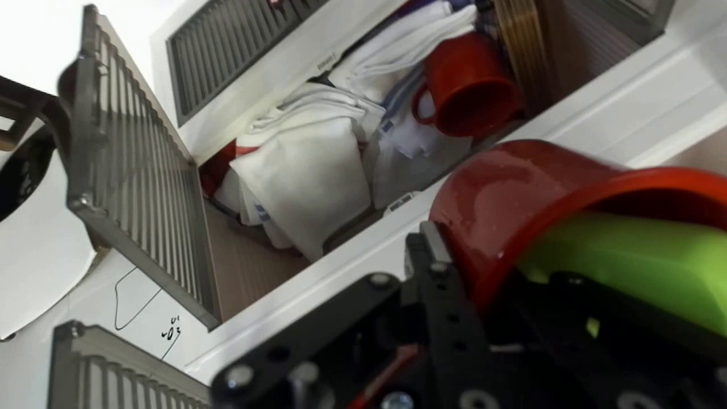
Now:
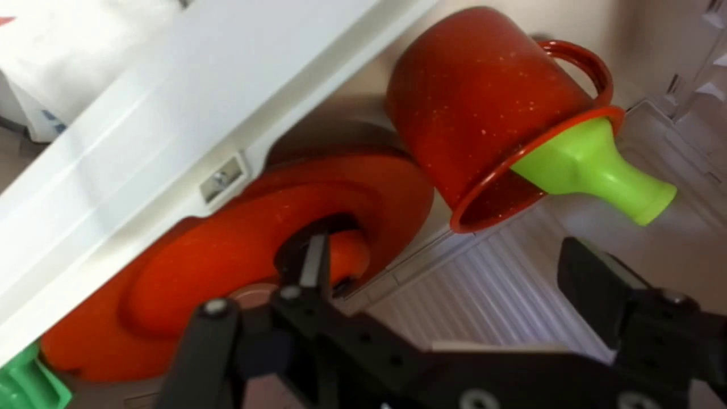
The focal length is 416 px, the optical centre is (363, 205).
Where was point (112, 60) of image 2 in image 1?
[302, 174]
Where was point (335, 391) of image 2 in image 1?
on the gripper
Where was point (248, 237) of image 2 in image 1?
hidden
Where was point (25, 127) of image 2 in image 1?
[238, 215]
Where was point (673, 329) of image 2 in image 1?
on the gripper
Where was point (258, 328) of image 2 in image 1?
on the gripper
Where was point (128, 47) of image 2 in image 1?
[314, 166]
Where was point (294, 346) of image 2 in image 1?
on the gripper
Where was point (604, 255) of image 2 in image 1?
on the gripper
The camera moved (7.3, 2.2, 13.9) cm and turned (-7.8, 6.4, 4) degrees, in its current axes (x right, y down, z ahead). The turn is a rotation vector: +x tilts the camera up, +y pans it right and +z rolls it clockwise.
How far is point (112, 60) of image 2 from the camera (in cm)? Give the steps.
Match in image 1: (302, 174)
Lens distortion: small
With the camera's turn undone = (302, 174) rotated by (7.8, -6.4, -4) degrees = (248, 121)
Disparity in x = 248 - 112 = 136 px
Pixels from centre = 248 - 363 = -115 px
Depth = (focal length × move right - pixels from centre × move ahead) / disparity = (416 × 7.3 - (-115) × 13.9) / 136 = (3036.8 - (-1598.5)) / 136 = 4635.3 / 136 = 34.1 cm
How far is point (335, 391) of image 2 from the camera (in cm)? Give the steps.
Match in image 1: it moves with the camera, so can't triangulate
Depth ≈ 9.8 cm
